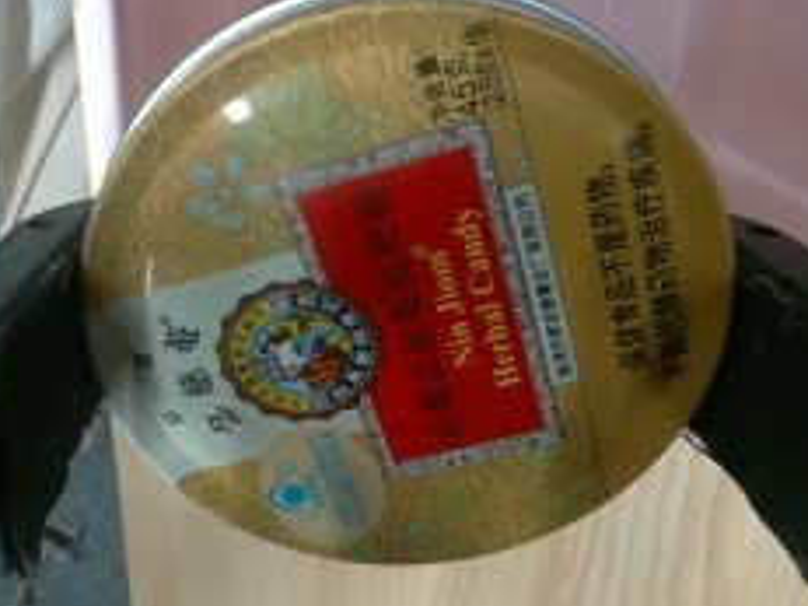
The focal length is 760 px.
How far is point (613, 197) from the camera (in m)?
0.075
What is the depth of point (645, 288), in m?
0.078
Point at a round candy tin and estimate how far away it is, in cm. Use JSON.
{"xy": [410, 243], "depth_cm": 7.6}
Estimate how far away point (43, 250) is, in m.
0.081
